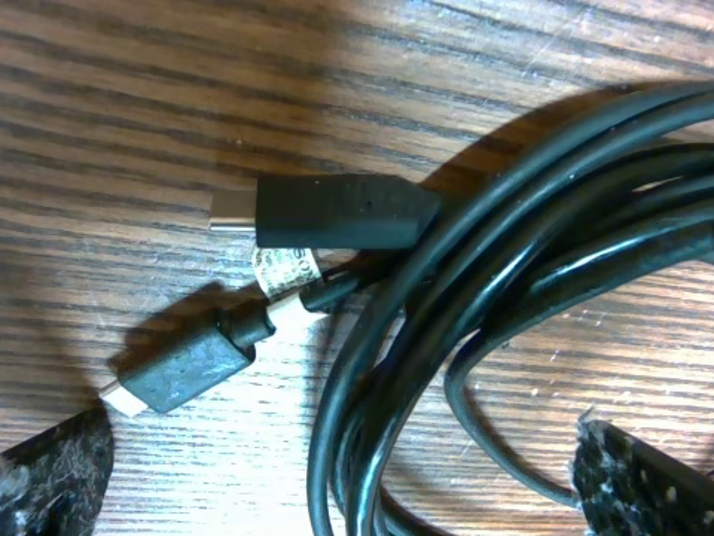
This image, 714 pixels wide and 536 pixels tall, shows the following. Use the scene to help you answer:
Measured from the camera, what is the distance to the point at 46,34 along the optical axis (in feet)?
0.202

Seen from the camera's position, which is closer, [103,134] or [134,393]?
[103,134]

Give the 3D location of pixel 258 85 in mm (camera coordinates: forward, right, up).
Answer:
(68, -14, 26)

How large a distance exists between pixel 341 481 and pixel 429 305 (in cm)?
4.5

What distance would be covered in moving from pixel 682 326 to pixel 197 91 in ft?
0.337

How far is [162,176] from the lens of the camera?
0.237 ft

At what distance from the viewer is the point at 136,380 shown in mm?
87

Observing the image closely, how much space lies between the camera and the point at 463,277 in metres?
0.081

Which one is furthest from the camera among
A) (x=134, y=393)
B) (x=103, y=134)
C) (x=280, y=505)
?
(x=280, y=505)

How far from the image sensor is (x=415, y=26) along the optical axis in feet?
0.219

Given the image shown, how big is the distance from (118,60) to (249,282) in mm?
38

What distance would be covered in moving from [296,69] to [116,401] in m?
0.069

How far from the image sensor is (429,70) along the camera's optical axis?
70mm

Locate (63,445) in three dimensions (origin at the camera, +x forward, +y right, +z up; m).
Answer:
(0.079, -0.049, -0.030)

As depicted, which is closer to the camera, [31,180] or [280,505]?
[31,180]

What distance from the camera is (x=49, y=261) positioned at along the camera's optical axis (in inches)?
3.01

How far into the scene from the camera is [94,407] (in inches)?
3.61

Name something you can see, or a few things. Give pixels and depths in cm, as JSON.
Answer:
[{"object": "coil", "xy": [510, 283], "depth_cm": 8.2}]
